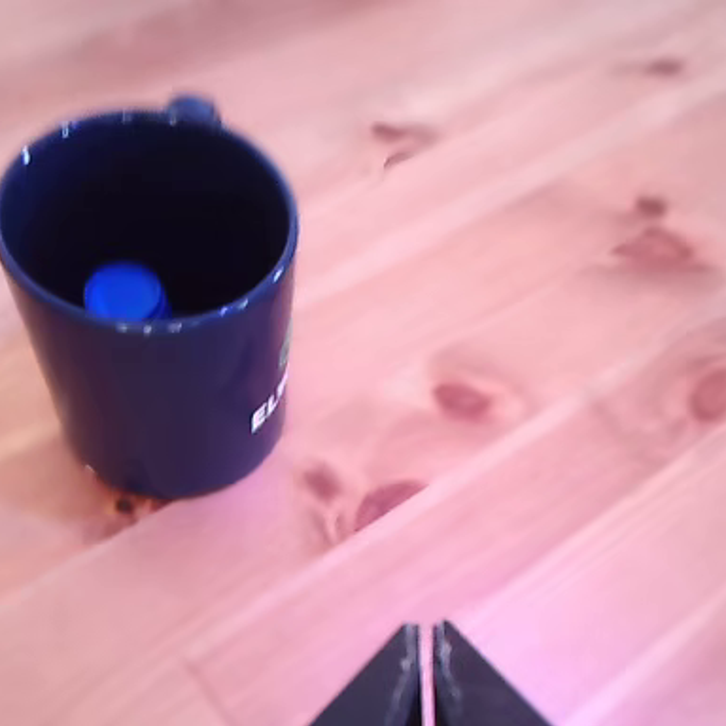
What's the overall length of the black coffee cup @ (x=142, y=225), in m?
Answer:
roughly 0.121 m
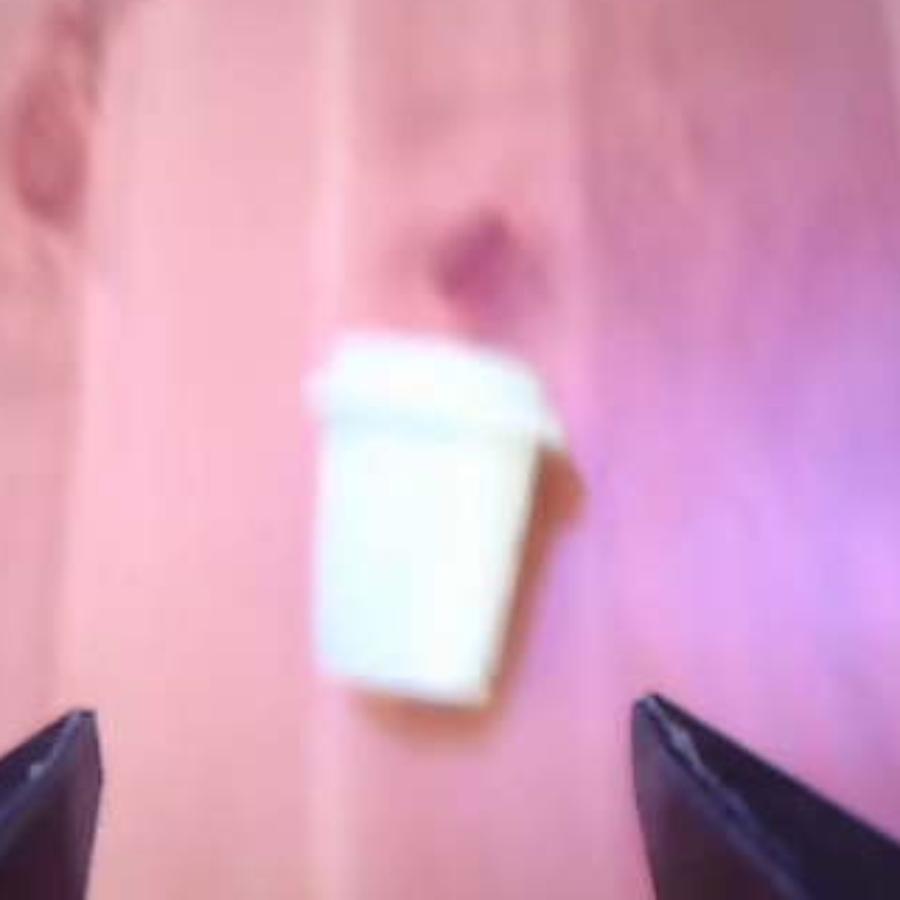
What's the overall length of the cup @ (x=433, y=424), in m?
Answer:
roughly 0.056 m
